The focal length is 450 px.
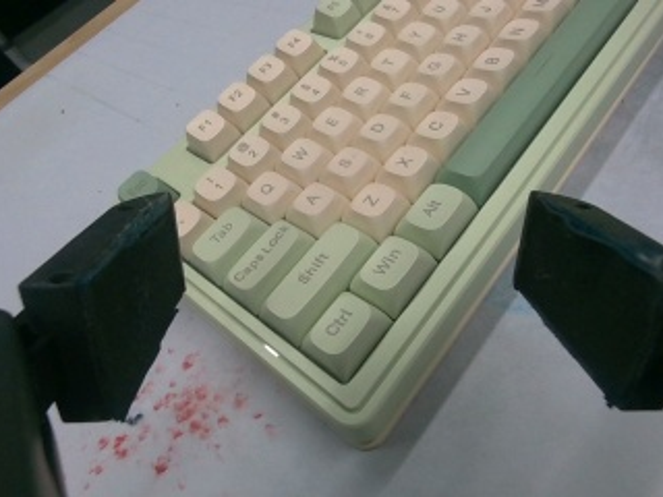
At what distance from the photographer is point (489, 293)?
151 mm

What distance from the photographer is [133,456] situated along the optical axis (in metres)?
0.155

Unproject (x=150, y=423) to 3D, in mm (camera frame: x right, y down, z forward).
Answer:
(-65, 63, 160)

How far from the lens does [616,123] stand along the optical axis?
17.3 cm

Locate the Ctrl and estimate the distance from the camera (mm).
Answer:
(340, 330), 127 mm

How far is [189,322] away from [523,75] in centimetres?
15.7

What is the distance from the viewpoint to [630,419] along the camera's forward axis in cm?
12.0

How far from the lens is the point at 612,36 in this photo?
6.76 inches

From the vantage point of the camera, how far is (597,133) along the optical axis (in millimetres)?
173

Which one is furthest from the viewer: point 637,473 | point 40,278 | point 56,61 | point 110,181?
point 56,61

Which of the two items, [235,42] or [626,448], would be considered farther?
[235,42]

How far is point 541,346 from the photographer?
0.136m

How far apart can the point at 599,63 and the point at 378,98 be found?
0.082m

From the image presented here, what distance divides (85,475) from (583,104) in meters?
0.218

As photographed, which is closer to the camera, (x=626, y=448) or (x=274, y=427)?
(x=626, y=448)

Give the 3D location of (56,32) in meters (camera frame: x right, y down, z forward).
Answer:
(-0.874, -0.689, 1.414)

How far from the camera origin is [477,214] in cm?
14.6

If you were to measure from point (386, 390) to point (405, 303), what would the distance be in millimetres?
26
